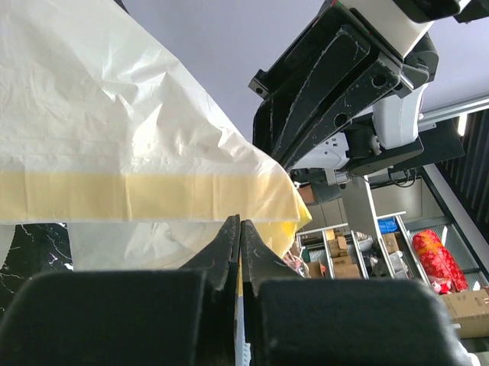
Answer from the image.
**Question:** My fingers vs the creased whitish sheet located at (114, 139): how far apart, left to right? No need to be exact.
**Answer:** 7 centimetres to the left.

**Question:** Along the approach direction, how far must the gripper still advance to reach the creased whitish sheet located at (114, 139)? No need to be exact.
**Answer:** Looks like 4 centimetres.

